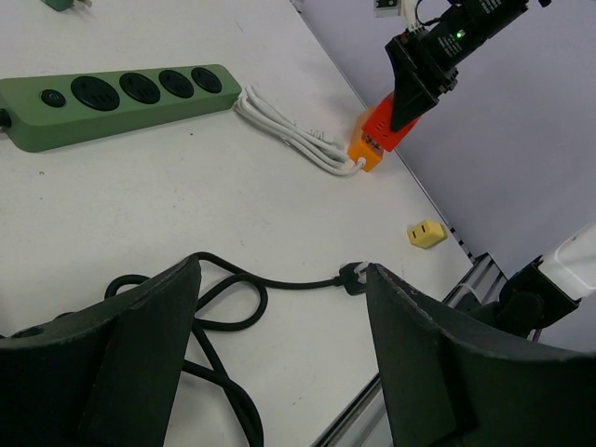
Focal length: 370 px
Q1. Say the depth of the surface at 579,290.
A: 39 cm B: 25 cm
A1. A

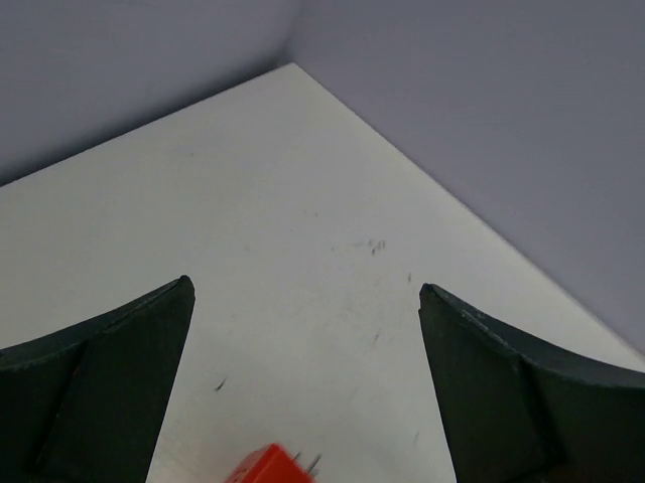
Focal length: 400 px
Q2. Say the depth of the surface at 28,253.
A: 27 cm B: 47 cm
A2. A

